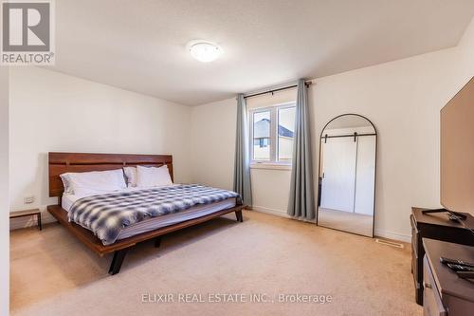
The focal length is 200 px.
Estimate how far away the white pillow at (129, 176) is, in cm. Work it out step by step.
Endpoints: (129, 166), (131, 187)
Actual size ~ 38.7 cm
Apparent size = sqrt((131 - 129)**2 + (187 - 166)**2) = 21 px
Distance from the camera = focal length * actual size / apparent size = 200 * 38.7 / 21 = 368.6 cm
